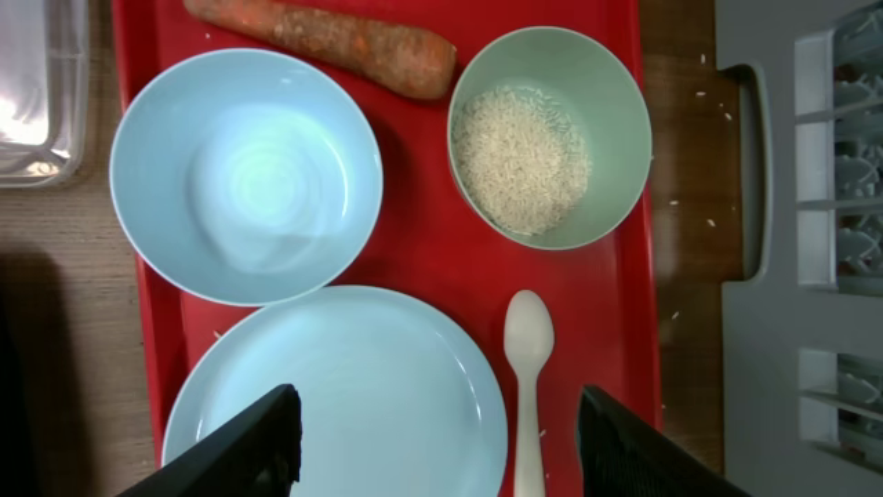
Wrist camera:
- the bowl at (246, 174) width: 12 centimeters
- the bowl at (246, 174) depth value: 25 centimeters
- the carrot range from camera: 23 centimeters
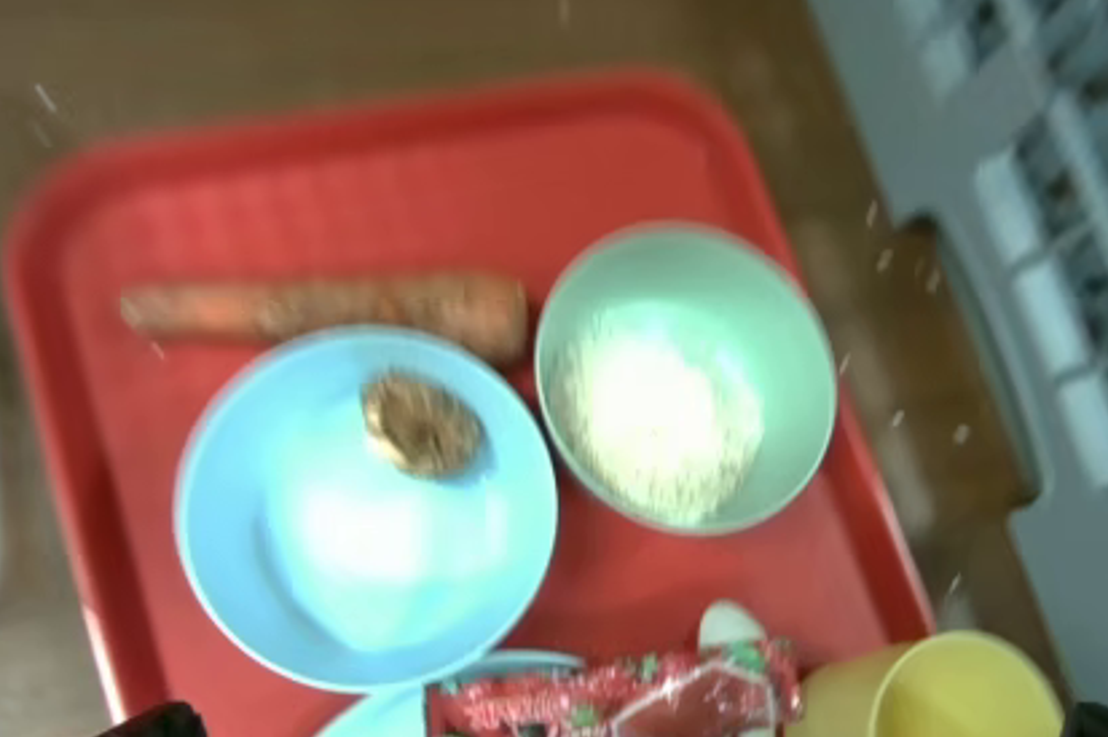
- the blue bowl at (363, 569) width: 12 centimeters
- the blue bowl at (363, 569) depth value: 32 centimeters
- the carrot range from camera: 32 centimeters
